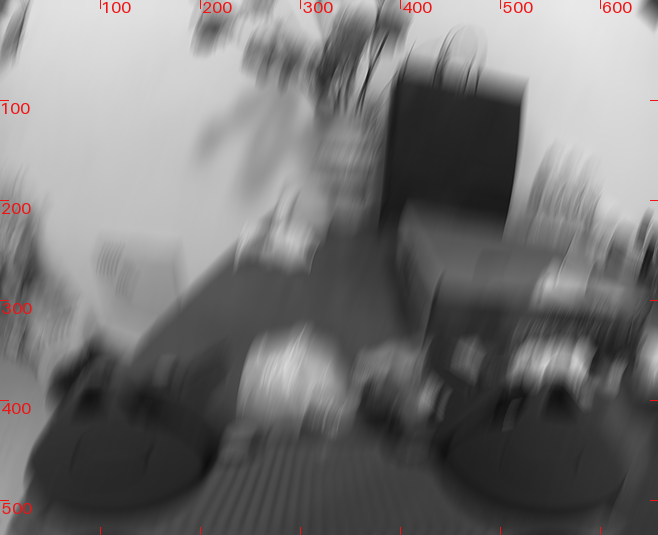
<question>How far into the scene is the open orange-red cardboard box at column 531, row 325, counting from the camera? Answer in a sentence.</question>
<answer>I'd estimate 241 mm.</answer>
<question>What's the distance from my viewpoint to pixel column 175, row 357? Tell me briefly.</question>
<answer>Around 249 mm.</answer>
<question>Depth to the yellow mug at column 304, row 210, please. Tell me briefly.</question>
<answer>About 499 mm.</answer>
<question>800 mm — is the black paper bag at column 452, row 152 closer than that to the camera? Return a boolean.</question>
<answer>true</answer>
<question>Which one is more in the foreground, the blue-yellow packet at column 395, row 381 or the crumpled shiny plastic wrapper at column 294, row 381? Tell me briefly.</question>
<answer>The crumpled shiny plastic wrapper, it seems.</answer>
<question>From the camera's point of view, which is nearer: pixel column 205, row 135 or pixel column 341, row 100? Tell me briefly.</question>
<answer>Closer: pixel column 341, row 100</answer>
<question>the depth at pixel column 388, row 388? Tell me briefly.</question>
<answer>Depth: 197 mm.</answer>
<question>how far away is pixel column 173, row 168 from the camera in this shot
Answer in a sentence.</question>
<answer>The camera is 725 mm from pixel column 173, row 168.</answer>
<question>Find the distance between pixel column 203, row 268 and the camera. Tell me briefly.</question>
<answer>847 mm, roughly.</answer>
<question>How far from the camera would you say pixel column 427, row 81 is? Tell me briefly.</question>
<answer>Somewhere near 466 mm.</answer>
